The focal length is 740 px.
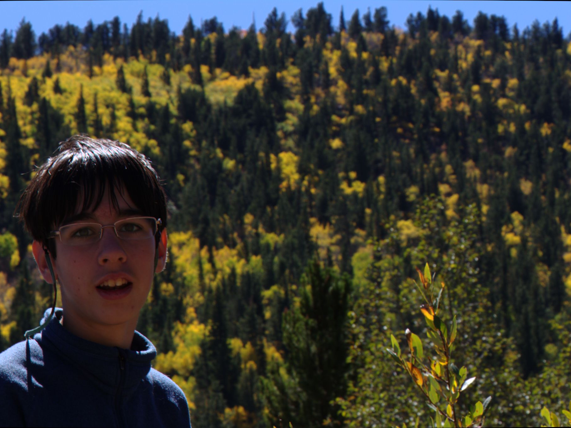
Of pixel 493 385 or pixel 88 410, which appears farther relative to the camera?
pixel 493 385

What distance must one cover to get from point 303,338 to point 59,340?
2006 centimetres

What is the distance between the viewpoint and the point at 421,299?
558 inches

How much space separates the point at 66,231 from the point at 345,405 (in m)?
13.9

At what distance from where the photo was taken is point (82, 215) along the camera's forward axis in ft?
6.02

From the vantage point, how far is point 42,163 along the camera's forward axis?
2075 millimetres

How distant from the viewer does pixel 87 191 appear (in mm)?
1837

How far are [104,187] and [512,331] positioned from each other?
63.3 meters

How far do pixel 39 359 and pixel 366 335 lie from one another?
15162 mm

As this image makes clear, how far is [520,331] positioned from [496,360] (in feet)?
156

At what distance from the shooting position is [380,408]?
13.7m

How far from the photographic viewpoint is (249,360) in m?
69.3

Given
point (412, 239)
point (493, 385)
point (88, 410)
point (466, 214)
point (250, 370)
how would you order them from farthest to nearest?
point (250, 370), point (412, 239), point (466, 214), point (493, 385), point (88, 410)

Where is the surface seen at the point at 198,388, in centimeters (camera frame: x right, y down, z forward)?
(-738, 1486, 6310)

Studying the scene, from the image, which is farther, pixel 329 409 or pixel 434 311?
pixel 329 409

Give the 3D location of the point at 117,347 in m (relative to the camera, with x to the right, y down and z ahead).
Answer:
(-0.43, 0.34, 1.88)

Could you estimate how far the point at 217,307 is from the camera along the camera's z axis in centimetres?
7296

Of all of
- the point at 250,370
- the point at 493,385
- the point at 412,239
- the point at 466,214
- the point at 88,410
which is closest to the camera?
the point at 88,410

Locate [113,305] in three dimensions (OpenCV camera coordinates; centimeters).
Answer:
(-42, 23, 183)

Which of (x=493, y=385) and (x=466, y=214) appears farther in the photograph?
(x=466, y=214)

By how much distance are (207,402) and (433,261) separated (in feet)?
145

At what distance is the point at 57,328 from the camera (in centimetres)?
180

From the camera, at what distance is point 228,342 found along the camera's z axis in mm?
67673
